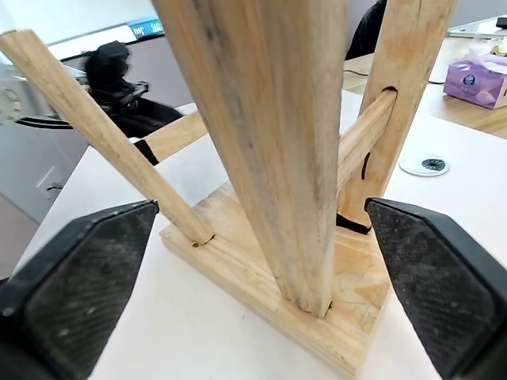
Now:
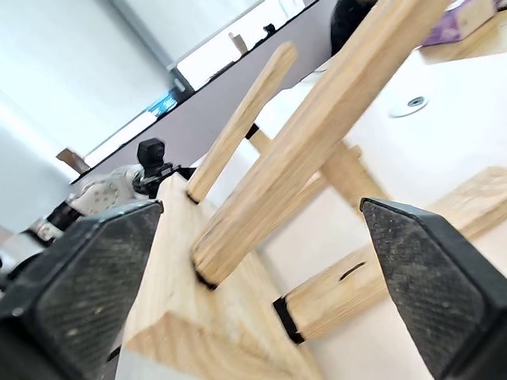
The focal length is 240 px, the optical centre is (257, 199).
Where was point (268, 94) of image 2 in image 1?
hidden
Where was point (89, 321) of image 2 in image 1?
on the gripper
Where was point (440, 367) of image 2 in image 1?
on the gripper
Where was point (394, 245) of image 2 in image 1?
on the gripper
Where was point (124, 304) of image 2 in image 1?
on the gripper
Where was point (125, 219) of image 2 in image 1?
on the gripper
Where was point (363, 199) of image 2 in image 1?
on the gripper
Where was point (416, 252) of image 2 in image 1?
on the gripper
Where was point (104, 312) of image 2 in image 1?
on the gripper
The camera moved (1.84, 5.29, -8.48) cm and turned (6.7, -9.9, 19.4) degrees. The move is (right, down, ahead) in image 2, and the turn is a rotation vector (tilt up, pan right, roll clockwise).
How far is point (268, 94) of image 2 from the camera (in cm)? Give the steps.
In image 1: hidden, so can't triangulate
Depth ≈ 27.3 cm
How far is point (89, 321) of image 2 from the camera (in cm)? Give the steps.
In image 1: it moves with the camera, so can't triangulate
Depth ≈ 6.0 cm
